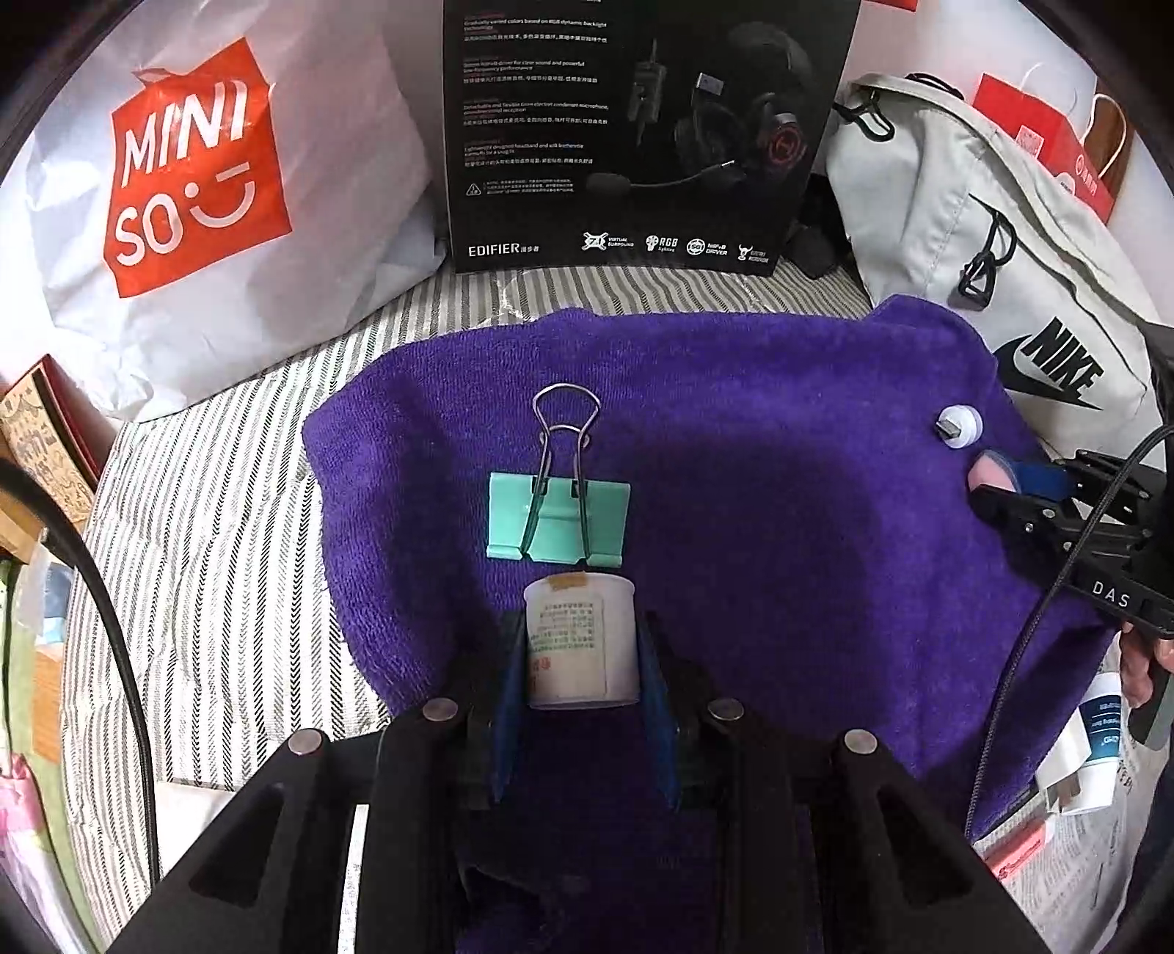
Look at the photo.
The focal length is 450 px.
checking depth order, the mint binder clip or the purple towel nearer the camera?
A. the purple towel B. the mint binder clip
B.

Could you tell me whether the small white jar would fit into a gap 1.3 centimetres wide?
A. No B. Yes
A.

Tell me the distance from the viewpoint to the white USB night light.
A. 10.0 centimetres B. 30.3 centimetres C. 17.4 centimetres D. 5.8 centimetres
C.

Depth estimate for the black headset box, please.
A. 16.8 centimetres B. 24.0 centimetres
A.

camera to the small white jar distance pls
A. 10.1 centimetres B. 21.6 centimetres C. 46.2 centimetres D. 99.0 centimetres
A.

